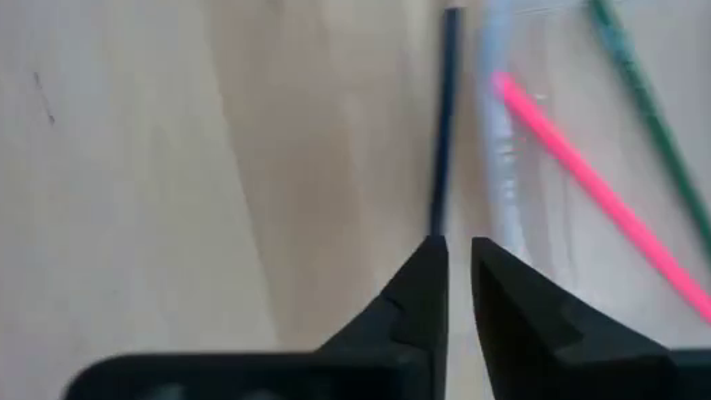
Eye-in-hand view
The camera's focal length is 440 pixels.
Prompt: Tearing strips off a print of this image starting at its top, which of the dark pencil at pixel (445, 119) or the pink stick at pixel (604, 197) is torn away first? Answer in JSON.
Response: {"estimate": "the dark pencil"}

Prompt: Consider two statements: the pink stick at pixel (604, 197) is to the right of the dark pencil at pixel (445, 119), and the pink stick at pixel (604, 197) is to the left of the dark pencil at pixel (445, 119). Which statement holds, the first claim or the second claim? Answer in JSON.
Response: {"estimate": "the first claim"}

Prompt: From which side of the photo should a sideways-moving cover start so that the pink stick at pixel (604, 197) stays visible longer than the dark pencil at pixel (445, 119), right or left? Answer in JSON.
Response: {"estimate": "left"}

